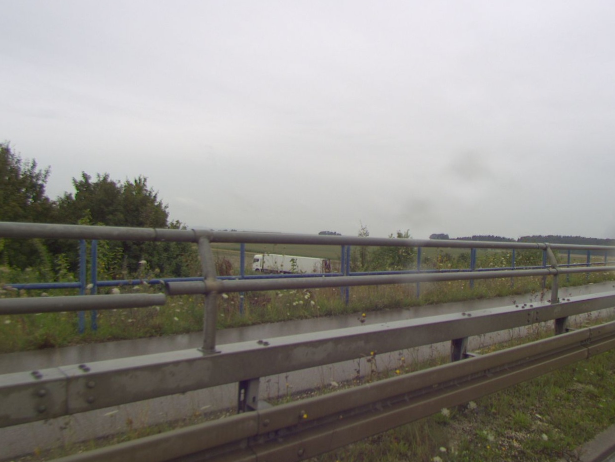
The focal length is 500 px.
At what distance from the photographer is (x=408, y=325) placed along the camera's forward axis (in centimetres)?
681

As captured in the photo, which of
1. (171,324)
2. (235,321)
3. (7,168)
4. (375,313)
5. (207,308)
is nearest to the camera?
(171,324)

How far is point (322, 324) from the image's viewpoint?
690 cm

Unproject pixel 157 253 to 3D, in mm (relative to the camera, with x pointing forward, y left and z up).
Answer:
(23196, 6943, -1024)

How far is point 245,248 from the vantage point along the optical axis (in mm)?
6989

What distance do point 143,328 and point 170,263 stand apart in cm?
1818

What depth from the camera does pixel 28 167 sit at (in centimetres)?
2318

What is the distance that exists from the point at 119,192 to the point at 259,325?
19545 millimetres

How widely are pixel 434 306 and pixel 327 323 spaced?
334cm

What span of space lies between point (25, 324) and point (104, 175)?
21148mm

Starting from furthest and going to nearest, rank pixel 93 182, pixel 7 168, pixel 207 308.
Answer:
pixel 93 182
pixel 7 168
pixel 207 308

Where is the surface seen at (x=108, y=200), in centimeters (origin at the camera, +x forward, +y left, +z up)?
(2370, 933, 136)

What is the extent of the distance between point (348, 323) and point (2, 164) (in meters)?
19.2

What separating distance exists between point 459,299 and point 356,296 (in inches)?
104

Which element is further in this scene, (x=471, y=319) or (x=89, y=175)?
(x=89, y=175)

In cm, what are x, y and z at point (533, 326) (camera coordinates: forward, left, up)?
(597, -278, -113)

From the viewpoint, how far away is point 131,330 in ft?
19.2

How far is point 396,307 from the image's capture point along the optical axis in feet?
28.1

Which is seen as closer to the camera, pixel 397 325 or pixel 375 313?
pixel 397 325

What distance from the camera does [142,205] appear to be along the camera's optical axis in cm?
2486

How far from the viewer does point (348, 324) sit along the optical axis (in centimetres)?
681

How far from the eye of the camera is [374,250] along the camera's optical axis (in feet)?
66.9

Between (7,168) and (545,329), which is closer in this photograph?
(545,329)
